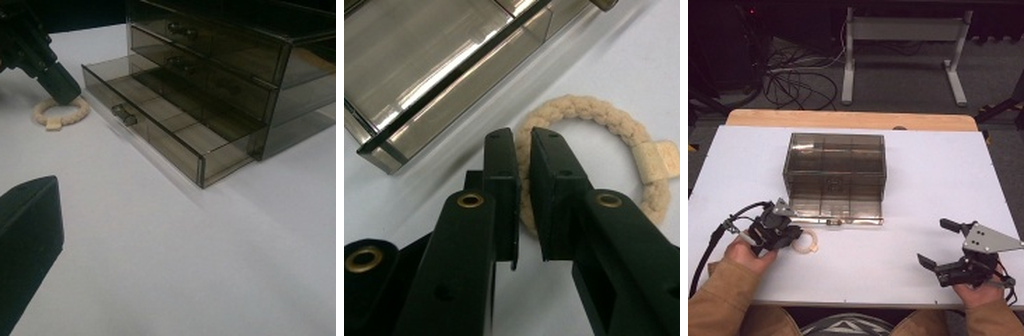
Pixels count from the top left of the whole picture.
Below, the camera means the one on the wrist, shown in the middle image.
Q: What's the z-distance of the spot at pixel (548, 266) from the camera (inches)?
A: Estimated at 4.1 inches.
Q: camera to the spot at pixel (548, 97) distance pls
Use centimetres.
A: Its depth is about 12.2 centimetres.
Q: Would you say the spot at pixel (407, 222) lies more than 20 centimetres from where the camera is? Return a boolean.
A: False
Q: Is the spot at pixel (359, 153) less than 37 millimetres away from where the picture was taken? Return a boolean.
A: False
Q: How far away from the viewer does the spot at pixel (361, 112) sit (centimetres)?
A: I'd estimate 11.4 centimetres.
